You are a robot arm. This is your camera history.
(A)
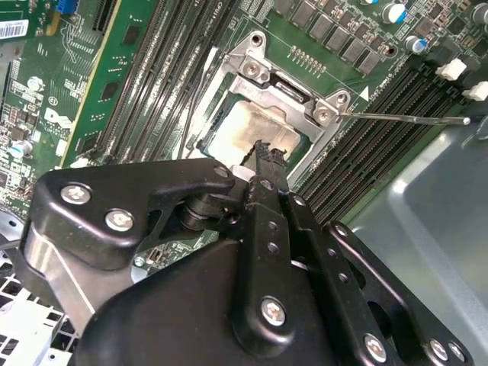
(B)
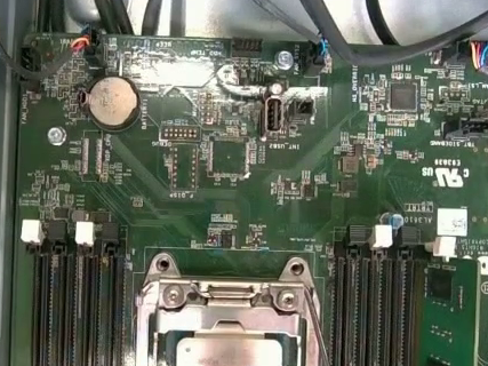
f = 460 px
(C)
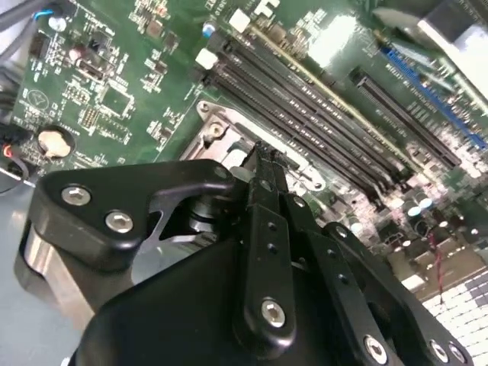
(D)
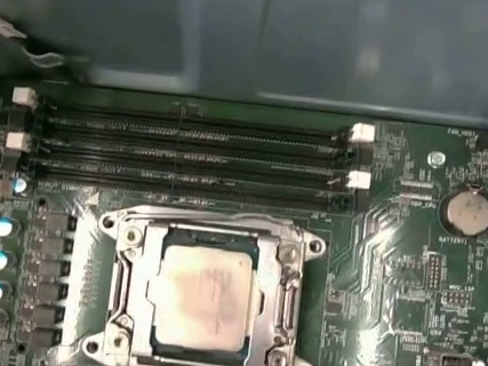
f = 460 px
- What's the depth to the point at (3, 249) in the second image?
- 17.2 centimeters
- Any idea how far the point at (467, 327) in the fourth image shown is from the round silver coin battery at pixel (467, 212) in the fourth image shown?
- 5.2 centimeters
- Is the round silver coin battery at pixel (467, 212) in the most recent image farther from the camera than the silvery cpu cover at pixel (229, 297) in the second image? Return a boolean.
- true
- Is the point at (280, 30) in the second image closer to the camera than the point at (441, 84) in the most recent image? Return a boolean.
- false
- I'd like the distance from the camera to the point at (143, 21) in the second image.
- 20.8 centimeters
